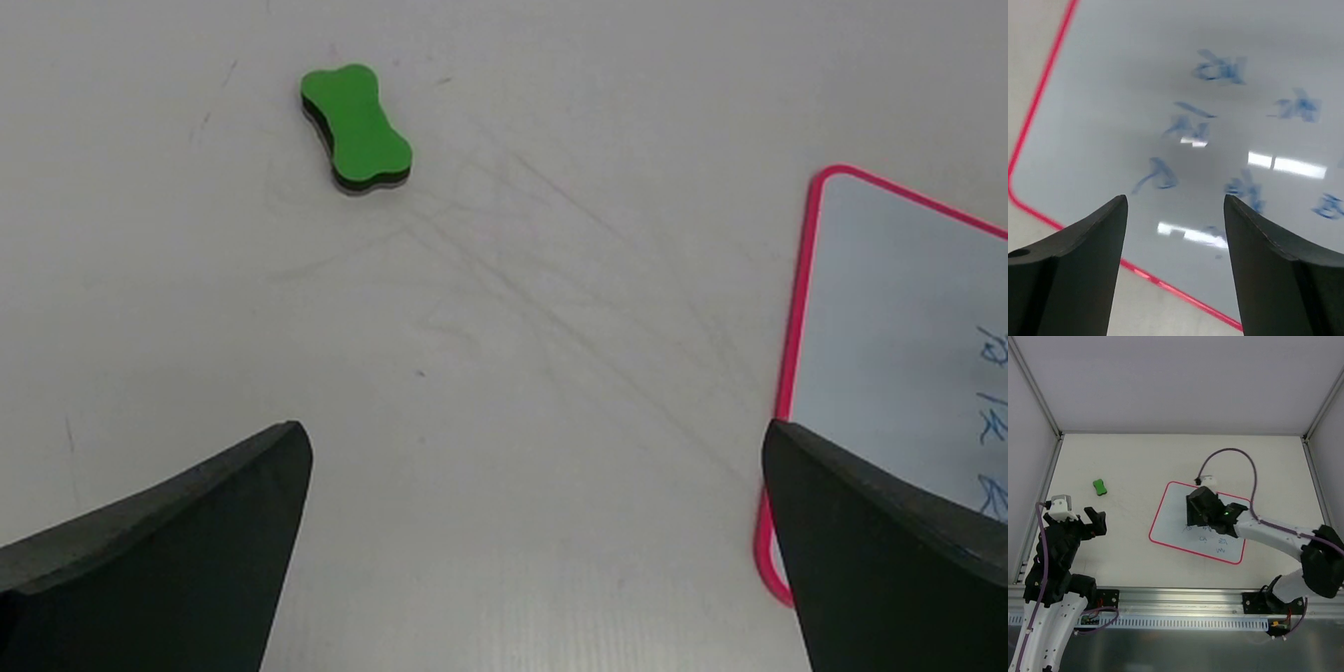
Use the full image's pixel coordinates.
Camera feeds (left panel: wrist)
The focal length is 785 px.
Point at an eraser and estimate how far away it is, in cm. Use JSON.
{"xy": [355, 128], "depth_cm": 40.7}
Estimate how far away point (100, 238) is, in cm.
36.6
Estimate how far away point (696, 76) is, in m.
0.499
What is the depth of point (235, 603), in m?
0.118
